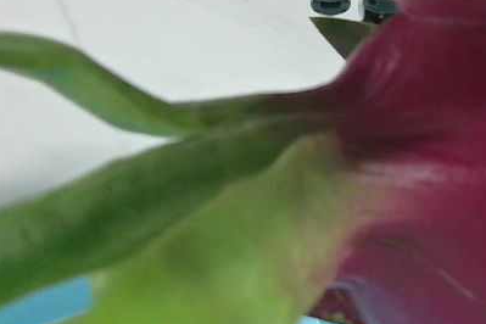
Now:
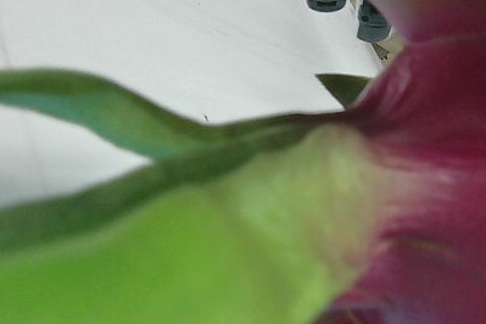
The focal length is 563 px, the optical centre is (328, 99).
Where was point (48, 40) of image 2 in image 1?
[120, 49]
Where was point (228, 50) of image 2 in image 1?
[278, 42]
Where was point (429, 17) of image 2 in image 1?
moved
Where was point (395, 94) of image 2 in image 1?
moved
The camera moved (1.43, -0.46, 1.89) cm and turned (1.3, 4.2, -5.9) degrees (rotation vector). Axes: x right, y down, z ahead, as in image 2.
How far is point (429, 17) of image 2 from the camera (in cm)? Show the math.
Match in image 1: it moved, so can't triangulate
Depth ~ 10.5 cm
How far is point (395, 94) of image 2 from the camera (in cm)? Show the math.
Match in image 1: it moved, so can't triangulate
Depth ~ 10.7 cm
